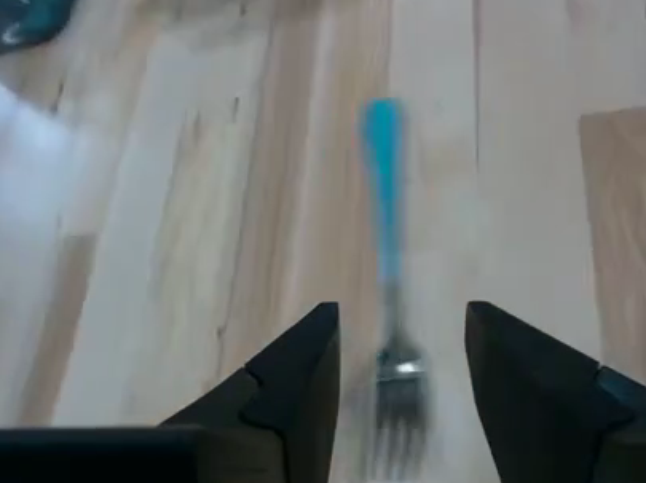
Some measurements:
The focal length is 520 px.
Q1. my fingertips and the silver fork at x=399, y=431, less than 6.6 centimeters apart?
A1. No.

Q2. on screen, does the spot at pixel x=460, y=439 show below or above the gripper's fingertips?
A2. Below.

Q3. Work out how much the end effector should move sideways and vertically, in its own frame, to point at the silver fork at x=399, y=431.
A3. 0.6 centimeters to the right / 8.4 centimeters down.

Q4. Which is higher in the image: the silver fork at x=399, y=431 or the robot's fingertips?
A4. The robot's fingertips.

